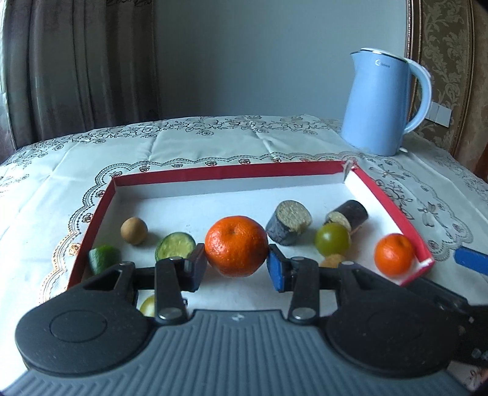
If the green tomato at (x=332, y=239) were perfectly sharp in this shot, would any blur on the blue kettle come from it being in front of the focus or behind the focus?

behind the focus

Which side of the tangerine at (x=236, y=242) would I tap, left or right as seen in the image, to move it closer to the blue kettle?

left

Which way does the blue kettle slide in the picture if it's pulled away from the tangerine at (x=236, y=242), right or left?

right

Reading the picture upward from its lower edge, which comes last, the green tomato at (x=332, y=239) or the blue kettle?

the blue kettle

Suppose the blue kettle and the green tomato at (x=332, y=239) traded spots. Would the blue kettle then be farther from the camera than the green tomato at (x=332, y=239)?

no

